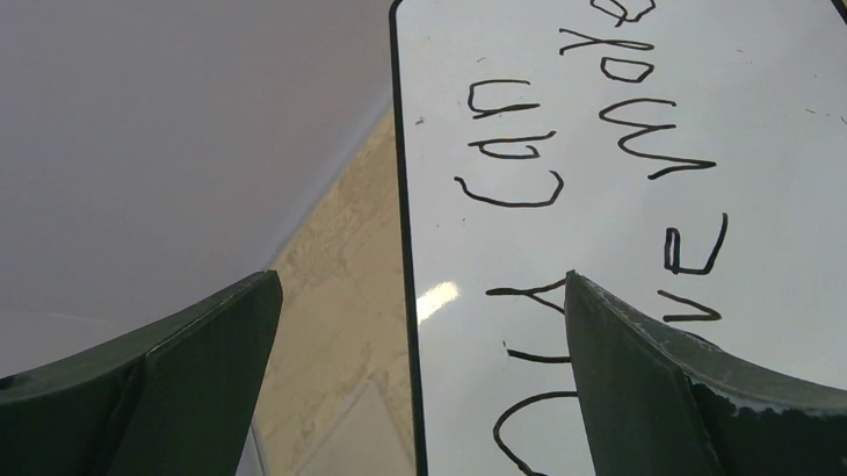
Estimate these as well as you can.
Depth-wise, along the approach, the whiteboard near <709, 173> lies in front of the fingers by 11.9 cm.
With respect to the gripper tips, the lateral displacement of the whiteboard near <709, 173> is 15.9 cm to the right.
